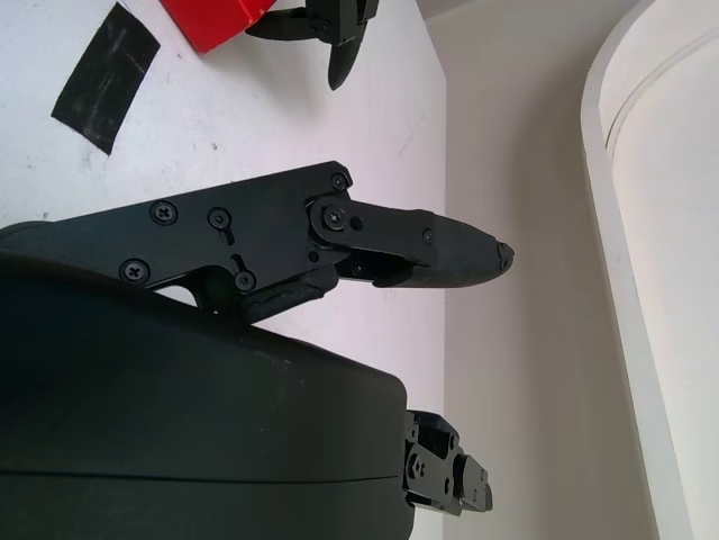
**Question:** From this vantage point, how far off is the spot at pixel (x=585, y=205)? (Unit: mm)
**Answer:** 849 millimeters

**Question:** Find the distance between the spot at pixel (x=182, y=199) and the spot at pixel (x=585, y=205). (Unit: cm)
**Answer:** 90 centimeters

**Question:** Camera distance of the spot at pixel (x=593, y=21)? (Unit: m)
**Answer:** 1.03 meters

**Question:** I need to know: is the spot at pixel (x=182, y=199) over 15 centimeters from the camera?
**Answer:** no

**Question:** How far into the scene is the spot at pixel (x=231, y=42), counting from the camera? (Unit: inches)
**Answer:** 13 inches

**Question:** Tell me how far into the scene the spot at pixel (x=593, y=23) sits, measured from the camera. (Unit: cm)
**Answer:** 103 centimeters

